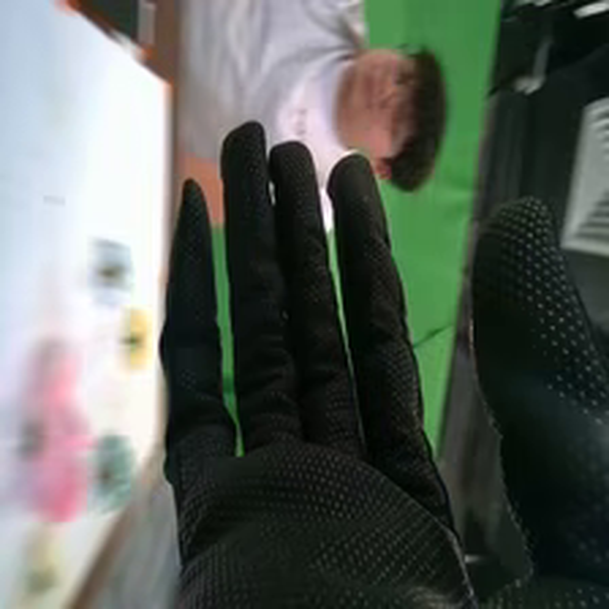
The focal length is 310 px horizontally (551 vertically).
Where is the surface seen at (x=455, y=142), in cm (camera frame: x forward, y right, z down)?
(152.0, 73.6, -44.8)

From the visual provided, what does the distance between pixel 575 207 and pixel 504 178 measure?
30.58 inches

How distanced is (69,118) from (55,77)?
0.019 metres

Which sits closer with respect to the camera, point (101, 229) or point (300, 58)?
point (101, 229)

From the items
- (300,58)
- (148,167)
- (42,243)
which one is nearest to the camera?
(42,243)

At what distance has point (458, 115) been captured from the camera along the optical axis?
4.940ft

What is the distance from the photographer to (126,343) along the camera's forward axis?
34.7 centimetres

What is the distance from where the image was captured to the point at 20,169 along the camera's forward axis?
20.2cm

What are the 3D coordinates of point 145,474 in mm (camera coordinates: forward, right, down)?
(415, -220, 132)

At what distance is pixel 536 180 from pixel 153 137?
3006 mm

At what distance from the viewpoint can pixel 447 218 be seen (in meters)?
1.554

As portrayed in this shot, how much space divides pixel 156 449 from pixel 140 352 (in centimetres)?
10.8

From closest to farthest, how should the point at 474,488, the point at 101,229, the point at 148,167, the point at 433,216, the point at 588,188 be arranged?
the point at 101,229, the point at 148,167, the point at 433,216, the point at 588,188, the point at 474,488

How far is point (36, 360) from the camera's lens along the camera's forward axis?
0.732ft

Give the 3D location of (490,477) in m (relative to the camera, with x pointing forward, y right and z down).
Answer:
(2.504, 1.506, 0.807)

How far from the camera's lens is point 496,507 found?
2420 millimetres

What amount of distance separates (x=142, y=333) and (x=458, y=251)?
5.086 feet

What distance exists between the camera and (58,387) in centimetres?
24.6

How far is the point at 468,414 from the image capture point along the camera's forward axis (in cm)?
280.1

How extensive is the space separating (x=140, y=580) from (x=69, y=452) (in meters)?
1.747

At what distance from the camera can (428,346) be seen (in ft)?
5.225

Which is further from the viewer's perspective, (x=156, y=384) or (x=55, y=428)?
(x=156, y=384)
